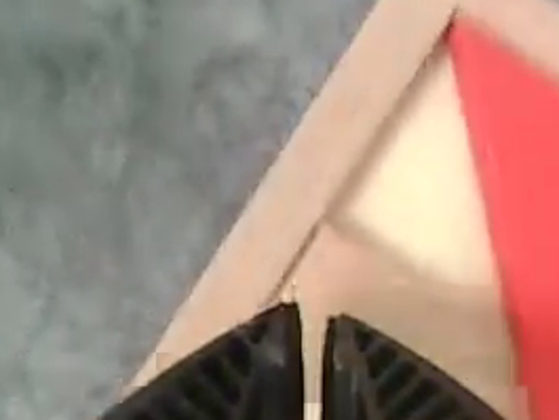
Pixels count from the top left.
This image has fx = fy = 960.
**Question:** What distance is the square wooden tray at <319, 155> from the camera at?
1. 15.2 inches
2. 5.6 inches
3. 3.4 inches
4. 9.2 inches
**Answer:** 2

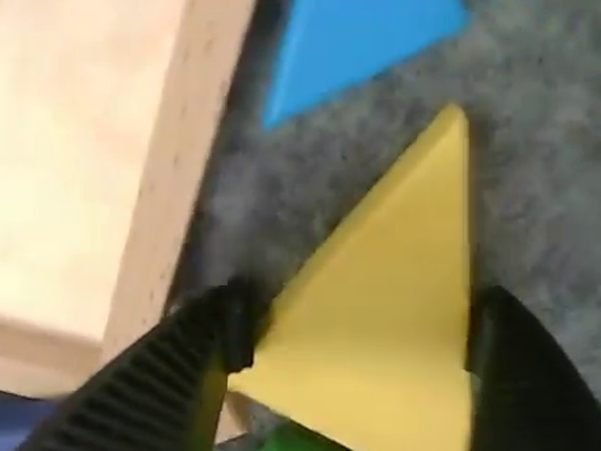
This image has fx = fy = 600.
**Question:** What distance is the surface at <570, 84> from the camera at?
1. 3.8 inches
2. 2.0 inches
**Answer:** 1

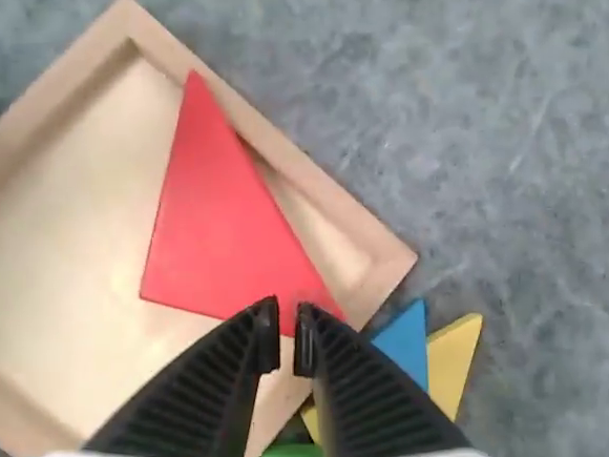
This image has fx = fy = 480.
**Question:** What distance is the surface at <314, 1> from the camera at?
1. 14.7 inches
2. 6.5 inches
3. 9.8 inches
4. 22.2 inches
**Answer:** 2

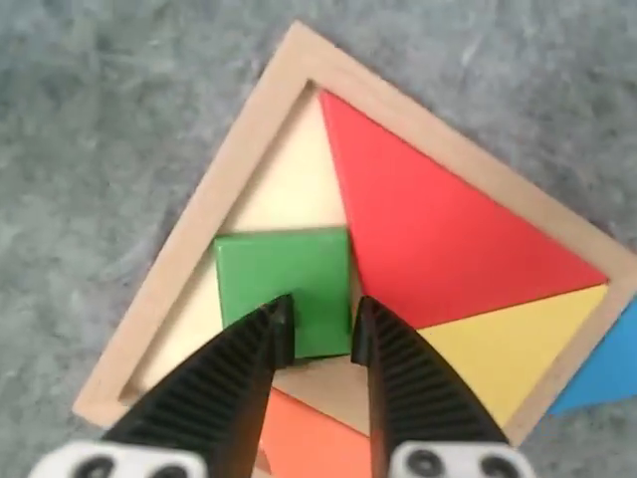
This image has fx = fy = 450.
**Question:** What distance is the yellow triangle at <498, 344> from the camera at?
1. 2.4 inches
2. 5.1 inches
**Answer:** 2

